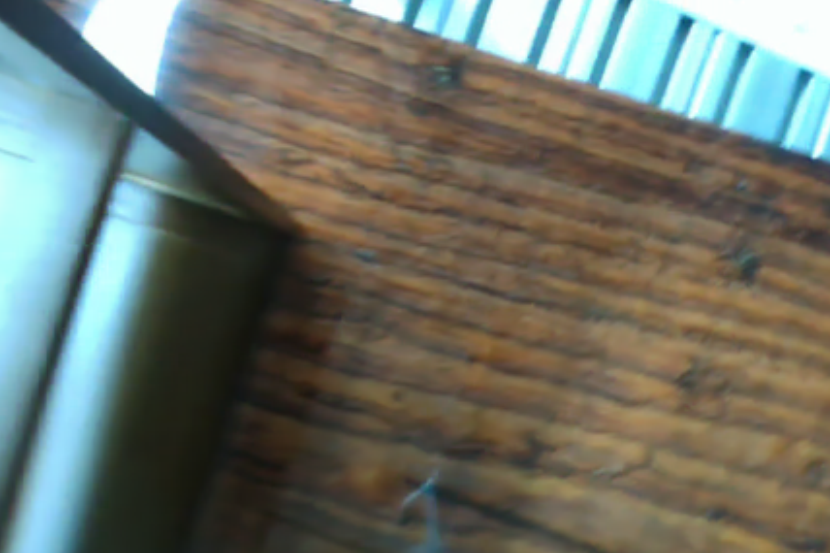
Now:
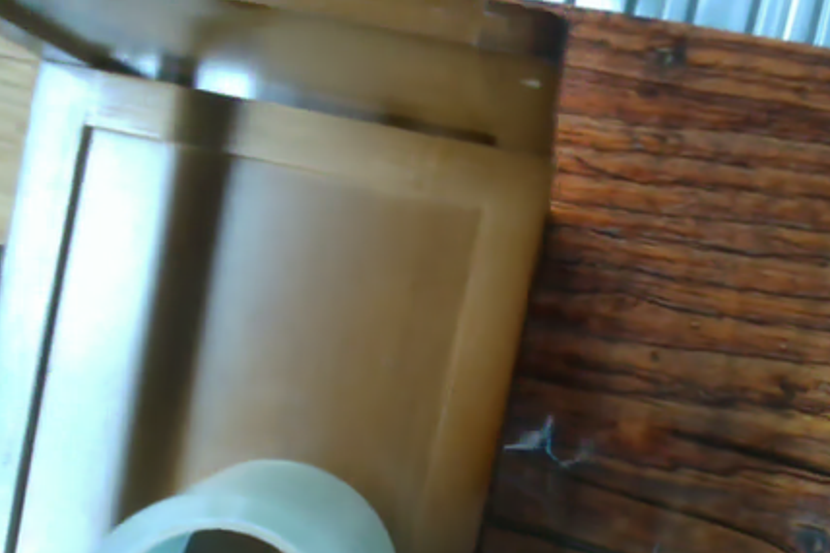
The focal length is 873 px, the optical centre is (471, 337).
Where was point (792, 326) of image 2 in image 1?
[546, 380]
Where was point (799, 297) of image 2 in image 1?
[557, 350]
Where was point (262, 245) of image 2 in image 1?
out of view
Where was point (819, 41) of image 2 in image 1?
[603, 84]
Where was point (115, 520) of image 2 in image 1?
out of view
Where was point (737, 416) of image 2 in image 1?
[479, 470]
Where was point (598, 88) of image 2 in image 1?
[366, 97]
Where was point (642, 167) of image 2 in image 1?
[405, 190]
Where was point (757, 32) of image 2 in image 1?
[540, 65]
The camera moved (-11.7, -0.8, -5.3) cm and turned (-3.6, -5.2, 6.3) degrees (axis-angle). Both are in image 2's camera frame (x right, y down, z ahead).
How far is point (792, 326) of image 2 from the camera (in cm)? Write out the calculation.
In image 1: (546, 380)
Lens distortion: small
Corrected for the turn = (546, 380) rotated by (3.6, 5.2, -6.3) degrees = (628, 312)
Parallax in x = 628 - 792 = -164 px
Pixels from centre = 628 - 471 = 157 px
Depth = (focal length * move right - pixels from centre * move ahead) / parallax = (873 * (-11.7) - 157 * (-5.3)) / (-164) = (-10214.1 - (-832.1)) / (-164) = -9382 / (-164) = 57.2 cm
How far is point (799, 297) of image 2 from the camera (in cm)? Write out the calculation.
In image 1: (557, 350)
Lens distortion: small
Corrected for the turn = (557, 350) rotated by (3.6, 5.2, -6.3) degrees = (636, 281)
Parallax in x = 636 - 799 = -163 px
Pixels from centre = 636 - 471 = 165 px
Depth = (focal length * move right - pixels from centre * move ahead) / parallax = (873 * (-11.7) - 165 * (-5.3)) / (-163) = (-10214.1 - (-874.5)) / (-163) = -9339.6 / (-163) = 57.3 cm
